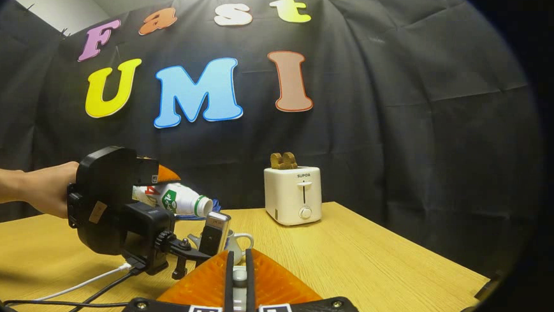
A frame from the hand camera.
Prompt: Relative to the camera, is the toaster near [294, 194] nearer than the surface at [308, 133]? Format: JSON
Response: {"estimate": true}

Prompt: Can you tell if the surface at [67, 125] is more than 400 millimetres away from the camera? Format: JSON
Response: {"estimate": true}

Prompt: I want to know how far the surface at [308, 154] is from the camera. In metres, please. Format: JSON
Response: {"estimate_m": 0.77}

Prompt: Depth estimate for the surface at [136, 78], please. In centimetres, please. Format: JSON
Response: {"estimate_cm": 66}

